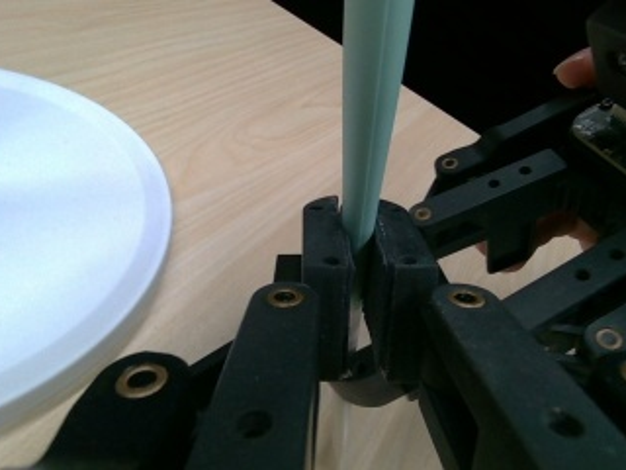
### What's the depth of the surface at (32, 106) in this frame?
It's about 24.0 cm away.

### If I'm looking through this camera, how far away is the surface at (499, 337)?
Somewhere near 6.5 cm.

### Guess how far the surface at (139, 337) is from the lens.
The camera is 18.6 cm from the surface at (139, 337).

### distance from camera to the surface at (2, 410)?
Depth: 14.6 cm.

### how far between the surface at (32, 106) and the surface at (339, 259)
Best guess: 23.6 cm.

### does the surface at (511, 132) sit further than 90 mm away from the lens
Yes

